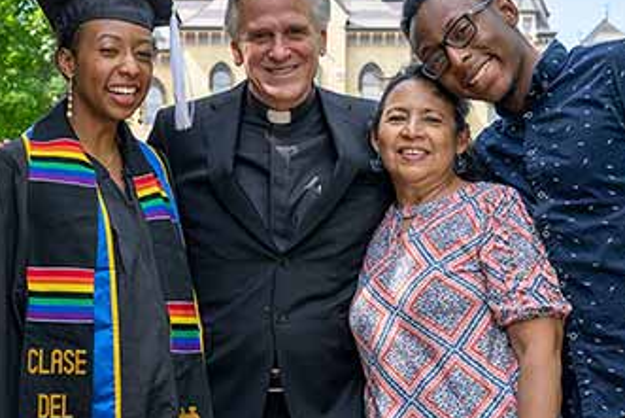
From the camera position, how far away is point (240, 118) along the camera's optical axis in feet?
12.4

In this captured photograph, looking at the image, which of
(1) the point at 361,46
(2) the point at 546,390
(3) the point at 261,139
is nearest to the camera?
(2) the point at 546,390

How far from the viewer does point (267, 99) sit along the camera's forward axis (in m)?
3.73

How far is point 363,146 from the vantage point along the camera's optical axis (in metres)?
3.69

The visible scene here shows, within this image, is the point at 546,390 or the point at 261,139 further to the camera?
the point at 261,139

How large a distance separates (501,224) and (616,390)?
498 mm

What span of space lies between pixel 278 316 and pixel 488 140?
30.1 inches

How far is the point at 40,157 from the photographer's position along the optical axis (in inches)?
130

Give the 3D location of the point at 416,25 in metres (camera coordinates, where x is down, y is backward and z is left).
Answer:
(-0.50, -3.45, -0.28)

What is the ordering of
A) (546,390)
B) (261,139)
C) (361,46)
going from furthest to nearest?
(361,46), (261,139), (546,390)

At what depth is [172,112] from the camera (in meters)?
3.76

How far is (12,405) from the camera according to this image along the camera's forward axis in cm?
318

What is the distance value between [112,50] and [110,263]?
57cm

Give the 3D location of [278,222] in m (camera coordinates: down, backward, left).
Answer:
(0.04, -3.64, 0.10)

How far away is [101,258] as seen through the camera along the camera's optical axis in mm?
3254

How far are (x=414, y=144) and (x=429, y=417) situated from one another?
709 mm

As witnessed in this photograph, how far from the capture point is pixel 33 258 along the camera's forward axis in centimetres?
321

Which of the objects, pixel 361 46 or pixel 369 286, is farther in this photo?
pixel 361 46

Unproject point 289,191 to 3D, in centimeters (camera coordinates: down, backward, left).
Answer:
(-5, -368, 7)

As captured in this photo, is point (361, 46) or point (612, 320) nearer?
point (612, 320)

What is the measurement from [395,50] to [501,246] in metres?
66.7

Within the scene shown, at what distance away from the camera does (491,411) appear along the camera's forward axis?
3196 mm

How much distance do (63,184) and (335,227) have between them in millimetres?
788
